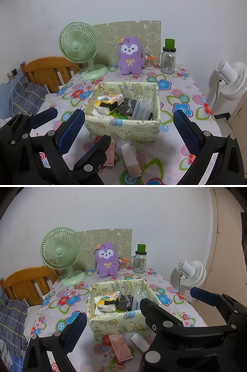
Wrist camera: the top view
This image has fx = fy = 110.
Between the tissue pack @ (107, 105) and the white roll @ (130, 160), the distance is 15.3 cm.
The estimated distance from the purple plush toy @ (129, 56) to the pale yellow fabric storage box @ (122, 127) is 40.5 cm.
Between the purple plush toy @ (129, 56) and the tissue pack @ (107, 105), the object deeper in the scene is the purple plush toy.
